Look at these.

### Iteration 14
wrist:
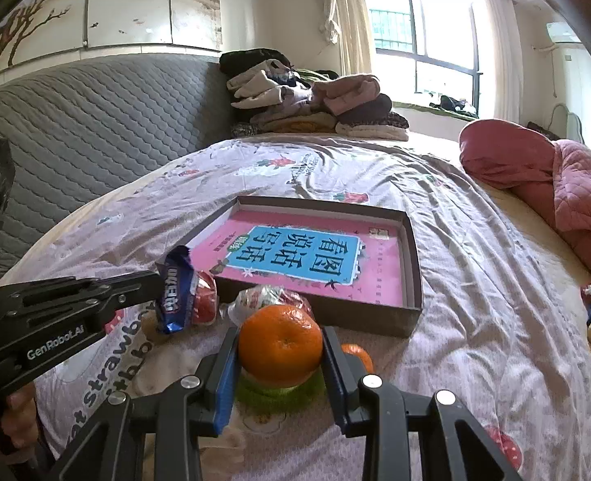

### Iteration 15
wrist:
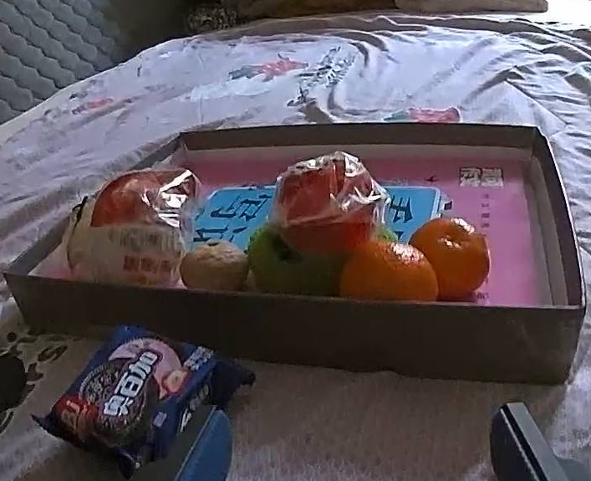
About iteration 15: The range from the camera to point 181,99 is 64.4 cm.
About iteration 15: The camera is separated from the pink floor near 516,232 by 27.1 cm.
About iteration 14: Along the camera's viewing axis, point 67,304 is 8.1 cm out.
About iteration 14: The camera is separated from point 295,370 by 9.1 cm.
